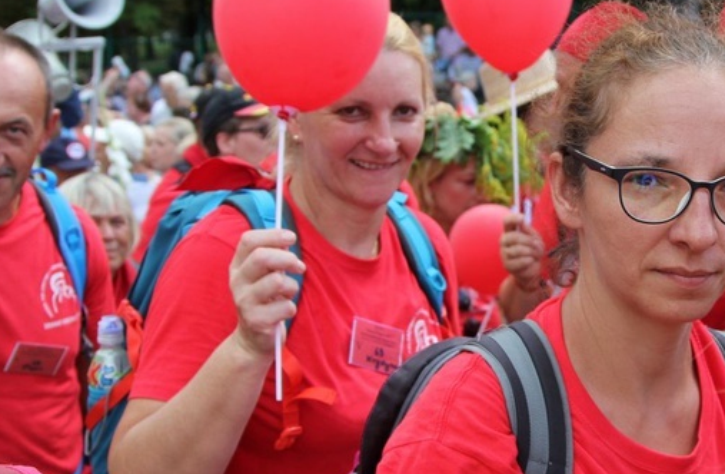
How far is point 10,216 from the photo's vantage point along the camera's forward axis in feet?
14.2

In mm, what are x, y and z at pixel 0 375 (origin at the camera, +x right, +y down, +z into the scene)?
(-1189, 456, 4091)

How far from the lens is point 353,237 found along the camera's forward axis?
10.1 ft

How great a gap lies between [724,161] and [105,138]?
29.2ft

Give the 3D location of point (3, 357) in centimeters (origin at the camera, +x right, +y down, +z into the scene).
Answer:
(-118, 40, 409)

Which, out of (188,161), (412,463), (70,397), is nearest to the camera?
(412,463)

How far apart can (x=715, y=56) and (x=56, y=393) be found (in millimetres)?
2853

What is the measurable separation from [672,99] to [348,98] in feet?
3.95

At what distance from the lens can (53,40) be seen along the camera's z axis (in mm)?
11620

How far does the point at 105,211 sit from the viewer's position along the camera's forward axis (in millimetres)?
5965

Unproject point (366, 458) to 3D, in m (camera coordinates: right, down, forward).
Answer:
(0.01, 0.39, 2.17)

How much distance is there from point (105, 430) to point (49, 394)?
2.78 feet

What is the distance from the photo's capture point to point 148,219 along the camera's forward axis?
5.58m

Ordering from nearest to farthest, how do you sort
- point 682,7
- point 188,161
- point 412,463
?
point 412,463
point 682,7
point 188,161

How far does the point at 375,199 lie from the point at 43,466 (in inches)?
71.5

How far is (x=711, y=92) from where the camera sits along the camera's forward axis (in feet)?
6.64

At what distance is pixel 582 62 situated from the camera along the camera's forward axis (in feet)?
7.42

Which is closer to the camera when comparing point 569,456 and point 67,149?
point 569,456

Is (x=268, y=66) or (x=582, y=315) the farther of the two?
(x=268, y=66)

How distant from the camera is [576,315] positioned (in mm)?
2071

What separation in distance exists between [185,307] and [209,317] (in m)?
0.06

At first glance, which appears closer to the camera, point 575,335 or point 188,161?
point 575,335

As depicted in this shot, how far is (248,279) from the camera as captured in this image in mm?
2530
